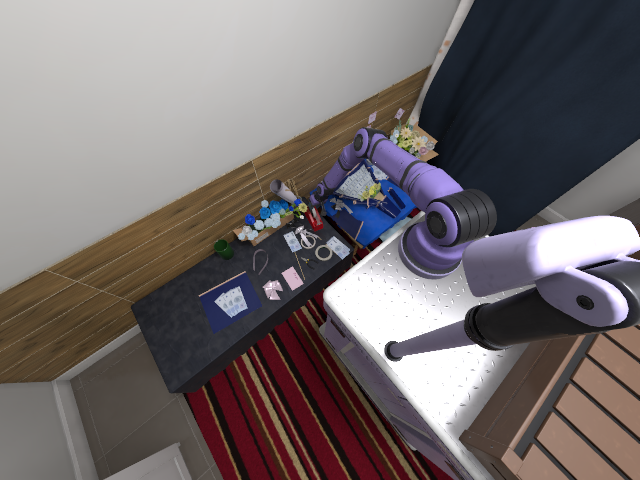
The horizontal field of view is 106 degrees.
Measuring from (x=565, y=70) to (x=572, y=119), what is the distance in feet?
0.711

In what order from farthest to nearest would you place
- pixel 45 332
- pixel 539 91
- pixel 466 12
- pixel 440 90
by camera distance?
1. pixel 440 90
2. pixel 466 12
3. pixel 539 91
4. pixel 45 332

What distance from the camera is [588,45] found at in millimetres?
1001

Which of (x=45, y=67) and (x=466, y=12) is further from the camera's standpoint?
(x=466, y=12)

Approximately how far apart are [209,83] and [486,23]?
1.504 meters

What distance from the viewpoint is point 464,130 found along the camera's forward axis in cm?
152.1

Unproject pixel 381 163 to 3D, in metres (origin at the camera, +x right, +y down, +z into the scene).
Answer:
(0.207, -0.258, 0.811)

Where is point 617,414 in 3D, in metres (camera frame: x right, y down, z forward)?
(0.571, 0.335, 0.462)

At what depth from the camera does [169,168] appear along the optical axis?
95.0 centimetres

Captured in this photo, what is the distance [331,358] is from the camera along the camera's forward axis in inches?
58.69

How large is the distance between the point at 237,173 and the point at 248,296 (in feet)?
2.184

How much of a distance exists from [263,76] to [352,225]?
0.946 meters

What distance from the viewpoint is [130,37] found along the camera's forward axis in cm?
63.7

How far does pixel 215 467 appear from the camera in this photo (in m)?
1.249

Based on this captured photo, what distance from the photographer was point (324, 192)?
125.6 cm

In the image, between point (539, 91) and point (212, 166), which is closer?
point (212, 166)

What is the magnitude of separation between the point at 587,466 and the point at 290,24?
1.389 meters

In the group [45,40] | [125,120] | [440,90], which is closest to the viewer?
[45,40]

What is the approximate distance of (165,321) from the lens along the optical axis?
1285mm

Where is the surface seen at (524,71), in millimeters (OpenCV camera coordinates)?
(1021, -841, 1203)

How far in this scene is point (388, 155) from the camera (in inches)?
30.68

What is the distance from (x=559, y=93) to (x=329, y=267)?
4.545 ft

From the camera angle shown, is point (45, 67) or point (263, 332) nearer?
point (45, 67)
